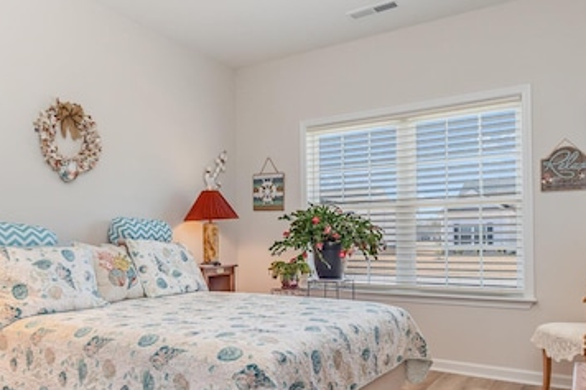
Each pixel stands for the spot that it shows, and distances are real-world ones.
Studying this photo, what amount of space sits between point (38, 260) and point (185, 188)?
1.80m

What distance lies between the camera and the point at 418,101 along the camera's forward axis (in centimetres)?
400

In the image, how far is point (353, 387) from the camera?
211cm

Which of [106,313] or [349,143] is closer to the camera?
[106,313]

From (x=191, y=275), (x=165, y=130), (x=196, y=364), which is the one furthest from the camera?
(x=165, y=130)

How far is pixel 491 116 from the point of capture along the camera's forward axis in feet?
12.3

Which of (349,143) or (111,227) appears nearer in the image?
(111,227)

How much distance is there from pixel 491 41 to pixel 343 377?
2859mm

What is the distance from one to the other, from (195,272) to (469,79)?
8.29 ft

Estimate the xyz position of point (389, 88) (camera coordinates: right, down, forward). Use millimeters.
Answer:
(791, -863, 4139)

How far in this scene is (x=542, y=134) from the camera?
352 cm

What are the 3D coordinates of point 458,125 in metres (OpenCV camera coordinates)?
(1.28, -0.52, 3.87)

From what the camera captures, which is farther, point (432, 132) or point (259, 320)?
point (432, 132)

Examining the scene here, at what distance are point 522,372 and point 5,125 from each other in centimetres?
384

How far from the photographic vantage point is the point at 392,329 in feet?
8.35

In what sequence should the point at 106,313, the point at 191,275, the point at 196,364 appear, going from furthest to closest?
the point at 191,275, the point at 106,313, the point at 196,364

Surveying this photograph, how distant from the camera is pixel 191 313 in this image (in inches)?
97.0

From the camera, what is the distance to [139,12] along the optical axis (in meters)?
3.79

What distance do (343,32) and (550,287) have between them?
2.54 metres

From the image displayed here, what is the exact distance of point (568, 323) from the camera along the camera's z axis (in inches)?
124

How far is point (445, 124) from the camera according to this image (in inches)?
155

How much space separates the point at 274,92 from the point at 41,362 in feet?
10.9

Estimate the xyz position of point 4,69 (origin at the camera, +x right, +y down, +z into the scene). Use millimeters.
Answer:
(-1772, -753, 3015)
